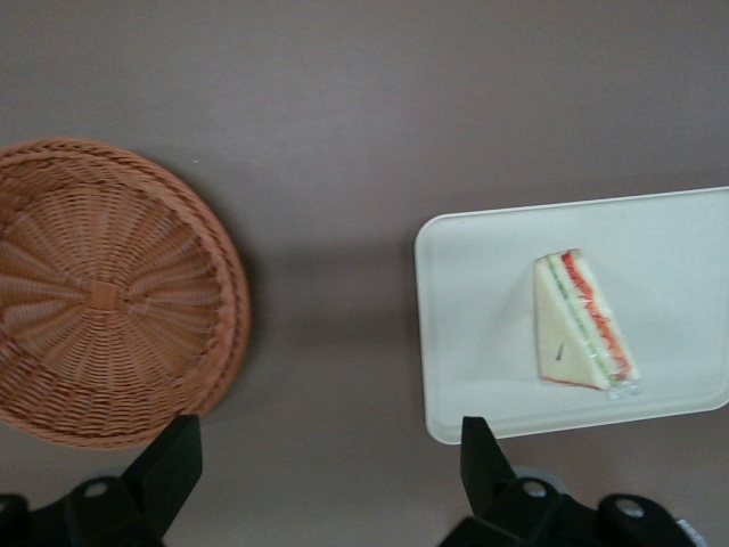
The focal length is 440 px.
Point to the tray, then give the depth in inches. Answer: x=478, y=296, 18.8 inches
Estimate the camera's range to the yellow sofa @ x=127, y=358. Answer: not found
What depth would a depth sensor at the camera report for pixel x=121, y=334? Answer: 17.6 inches
Please tell me the depth of the brown wicker basket @ x=104, y=291 as seen from the camera. Answer: 17.1 inches
